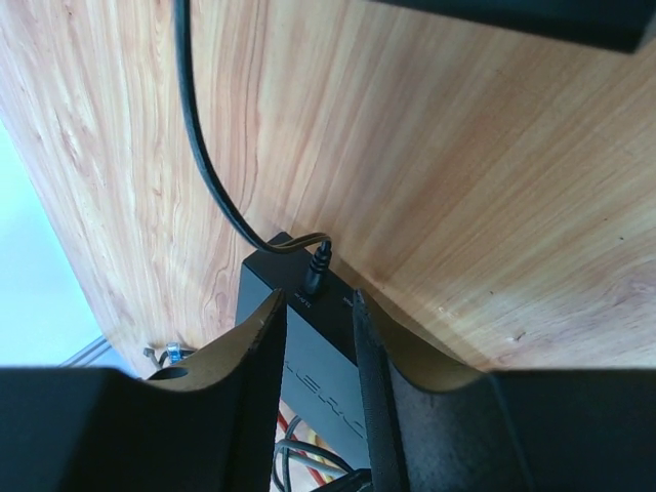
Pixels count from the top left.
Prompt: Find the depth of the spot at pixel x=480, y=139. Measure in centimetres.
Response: Roughly 9.6 cm.

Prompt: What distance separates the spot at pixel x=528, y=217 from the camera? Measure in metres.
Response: Roughly 0.099 m.

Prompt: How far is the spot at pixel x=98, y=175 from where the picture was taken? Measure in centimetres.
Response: Roughly 30.3 cm.

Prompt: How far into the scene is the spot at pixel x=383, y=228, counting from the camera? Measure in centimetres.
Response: Roughly 13.5 cm.

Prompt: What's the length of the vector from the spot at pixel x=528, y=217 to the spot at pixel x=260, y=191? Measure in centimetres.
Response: Roughly 10.7 cm.

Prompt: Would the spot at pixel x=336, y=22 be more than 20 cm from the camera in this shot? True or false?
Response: False.

